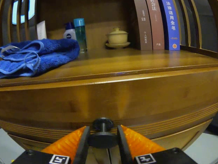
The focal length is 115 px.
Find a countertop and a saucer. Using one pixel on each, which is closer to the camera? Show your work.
Countertop: at (142, 61), depth ≈ 17.7 cm
Saucer: at (117, 46), depth ≈ 36.6 cm
Depths: 17.7 < 36.6
Answer: countertop
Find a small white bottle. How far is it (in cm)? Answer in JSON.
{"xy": [69, 32], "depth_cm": 37.8}
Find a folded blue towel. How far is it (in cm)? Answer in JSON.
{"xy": [34, 57], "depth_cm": 16.8}
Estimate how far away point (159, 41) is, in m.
0.290
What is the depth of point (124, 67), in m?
0.147
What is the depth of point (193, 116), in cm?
14.1
